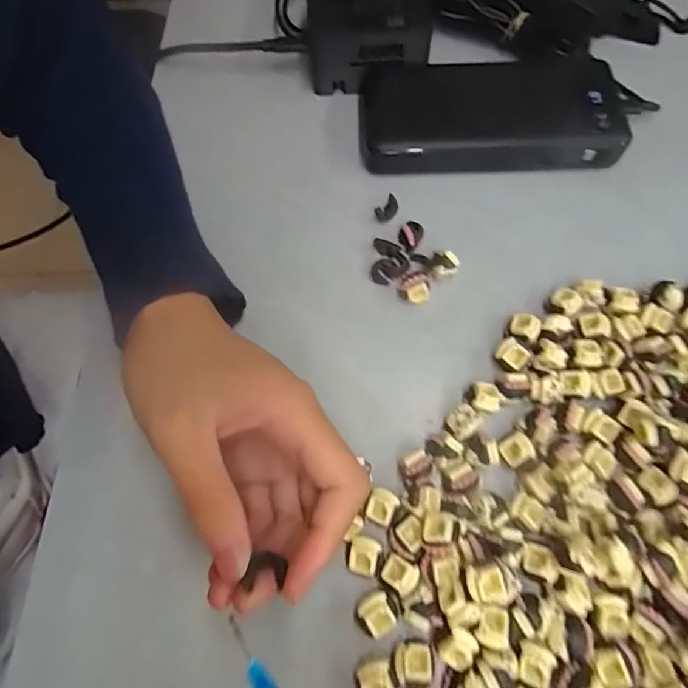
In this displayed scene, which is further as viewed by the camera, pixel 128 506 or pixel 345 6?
pixel 345 6

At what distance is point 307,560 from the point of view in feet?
0.56

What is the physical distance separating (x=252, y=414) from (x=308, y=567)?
57mm

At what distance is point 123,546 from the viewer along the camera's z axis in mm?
232

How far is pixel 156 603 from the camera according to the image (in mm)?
223

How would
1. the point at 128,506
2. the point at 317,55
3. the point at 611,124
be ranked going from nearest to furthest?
the point at 128,506 < the point at 611,124 < the point at 317,55

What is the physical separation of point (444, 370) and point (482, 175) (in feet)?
0.43

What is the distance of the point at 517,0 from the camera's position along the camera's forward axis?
0.31 metres

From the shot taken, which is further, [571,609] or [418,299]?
[418,299]

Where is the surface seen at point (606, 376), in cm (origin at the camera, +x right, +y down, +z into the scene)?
(12.8, 1.5, 23.3)

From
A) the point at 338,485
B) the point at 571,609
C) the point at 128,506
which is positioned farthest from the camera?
the point at 128,506

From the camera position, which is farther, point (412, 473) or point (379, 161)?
point (379, 161)

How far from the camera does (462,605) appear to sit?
0.20m

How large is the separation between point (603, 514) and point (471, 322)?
4.24 inches

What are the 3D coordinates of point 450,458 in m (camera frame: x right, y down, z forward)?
(0.049, 0.052, 0.224)

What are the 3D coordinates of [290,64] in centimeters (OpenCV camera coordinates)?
(-3.8, -19.9, 33.0)

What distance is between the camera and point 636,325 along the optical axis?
0.24m

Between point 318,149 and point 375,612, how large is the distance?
265mm

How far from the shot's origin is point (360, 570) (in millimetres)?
212

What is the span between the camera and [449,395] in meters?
0.25

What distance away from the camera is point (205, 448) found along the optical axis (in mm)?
179

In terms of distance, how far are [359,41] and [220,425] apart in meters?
0.25

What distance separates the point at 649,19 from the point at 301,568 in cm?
42.1
